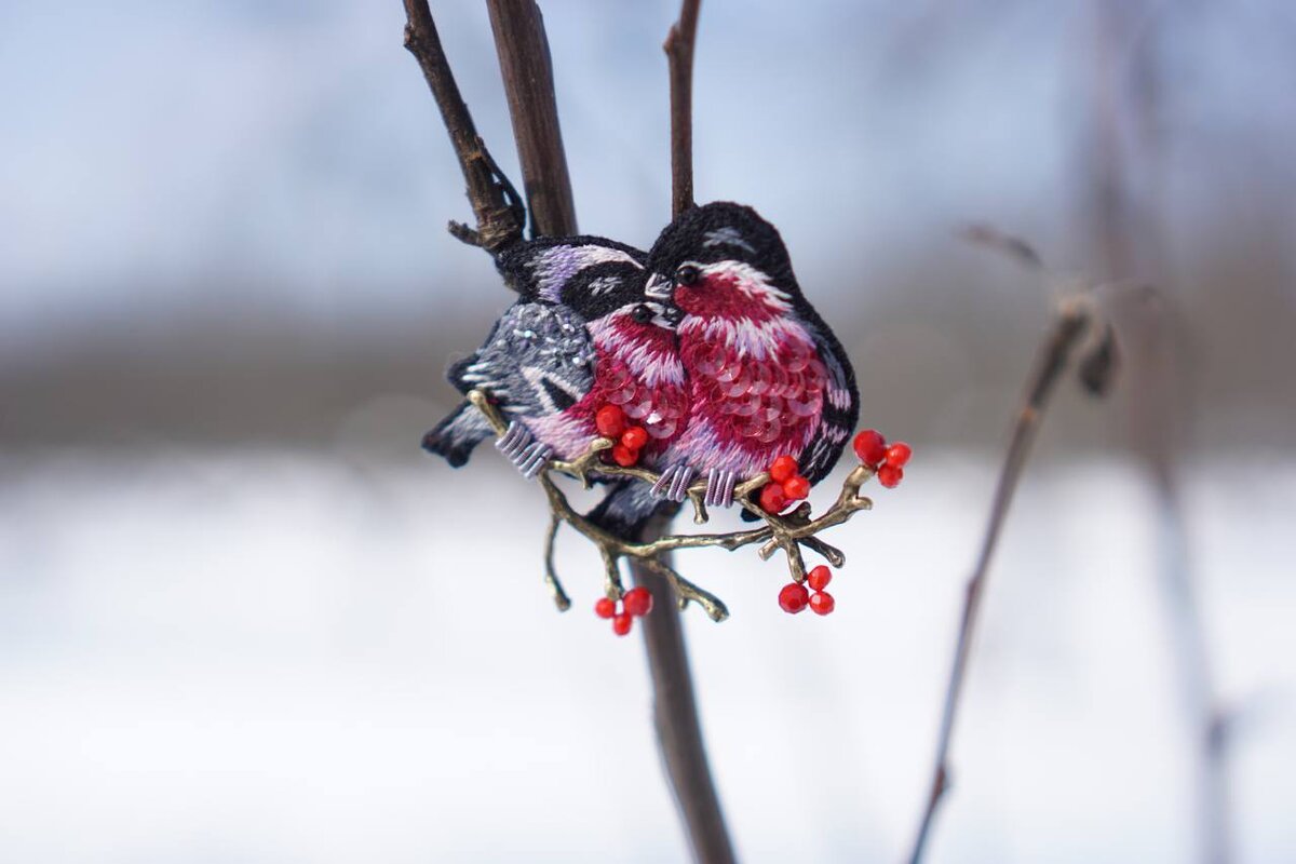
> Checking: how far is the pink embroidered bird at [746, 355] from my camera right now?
About 15.0 cm.
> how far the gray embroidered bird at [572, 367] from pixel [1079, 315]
About 9.4 cm.
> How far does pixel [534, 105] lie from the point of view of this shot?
About 15.2 cm.
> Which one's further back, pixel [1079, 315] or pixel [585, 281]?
Pixel [1079, 315].
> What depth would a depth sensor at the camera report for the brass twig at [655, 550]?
About 15.2 cm.
